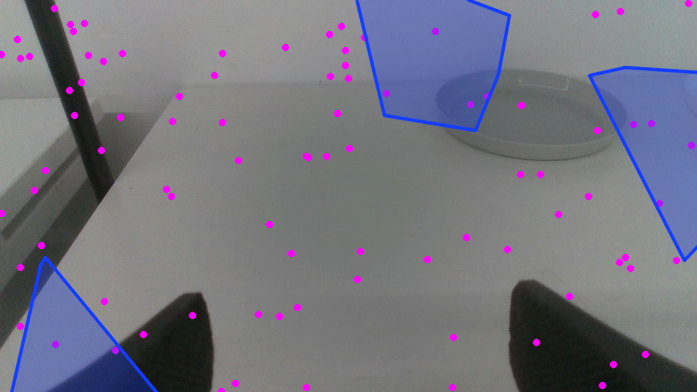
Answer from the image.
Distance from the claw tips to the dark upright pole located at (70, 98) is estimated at 375 millimeters.
